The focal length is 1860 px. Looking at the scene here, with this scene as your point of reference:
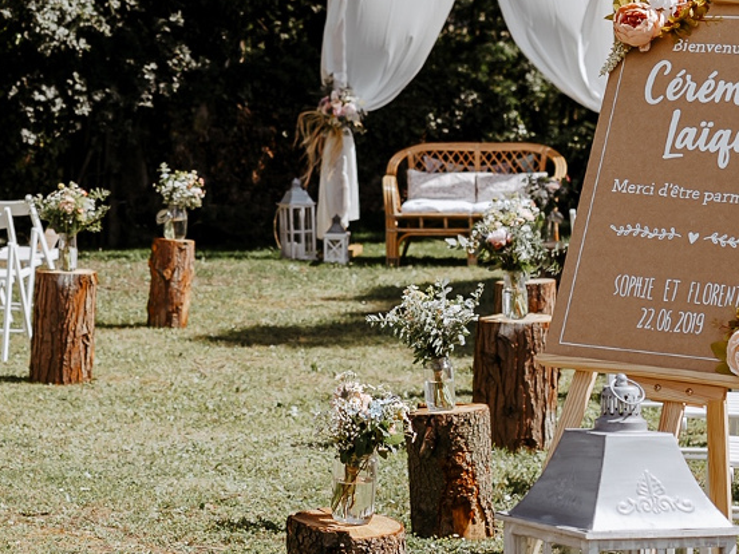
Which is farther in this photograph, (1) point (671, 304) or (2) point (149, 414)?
(2) point (149, 414)

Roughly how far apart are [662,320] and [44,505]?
299 cm

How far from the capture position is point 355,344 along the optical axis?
1063 cm

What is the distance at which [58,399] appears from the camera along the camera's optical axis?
8.58 metres

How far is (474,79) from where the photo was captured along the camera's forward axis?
1917 cm

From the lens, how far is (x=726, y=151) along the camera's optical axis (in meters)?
3.79

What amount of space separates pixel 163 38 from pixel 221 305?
5.91 m

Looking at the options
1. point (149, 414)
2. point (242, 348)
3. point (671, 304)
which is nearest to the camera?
point (671, 304)

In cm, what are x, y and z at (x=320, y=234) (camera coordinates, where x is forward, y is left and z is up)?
(1529, 41, 34)

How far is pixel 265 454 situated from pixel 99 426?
0.97 m

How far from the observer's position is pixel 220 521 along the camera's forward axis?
19.7ft

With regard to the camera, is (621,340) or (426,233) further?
(426,233)

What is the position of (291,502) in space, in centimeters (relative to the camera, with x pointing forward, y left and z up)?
(628, 27, -76)

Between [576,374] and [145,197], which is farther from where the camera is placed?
[145,197]

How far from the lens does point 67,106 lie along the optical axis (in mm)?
17133

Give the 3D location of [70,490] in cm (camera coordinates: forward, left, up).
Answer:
(643, 104, -75)

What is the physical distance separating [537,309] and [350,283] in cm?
468

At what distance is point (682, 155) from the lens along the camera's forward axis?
3833 millimetres

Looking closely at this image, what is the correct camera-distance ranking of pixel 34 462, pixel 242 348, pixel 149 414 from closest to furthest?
pixel 34 462 → pixel 149 414 → pixel 242 348

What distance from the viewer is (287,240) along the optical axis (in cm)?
1571

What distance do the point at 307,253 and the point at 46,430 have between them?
8053mm

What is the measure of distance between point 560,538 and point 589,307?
3.38 ft

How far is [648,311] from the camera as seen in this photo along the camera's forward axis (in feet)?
12.5
